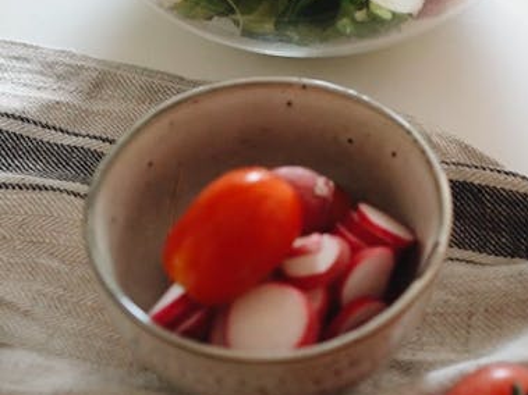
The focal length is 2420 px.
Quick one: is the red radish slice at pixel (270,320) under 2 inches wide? Yes
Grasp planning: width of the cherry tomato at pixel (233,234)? 1.3 inches
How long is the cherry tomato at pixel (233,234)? 1.9 inches
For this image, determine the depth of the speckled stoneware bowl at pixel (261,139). 33.1 inches
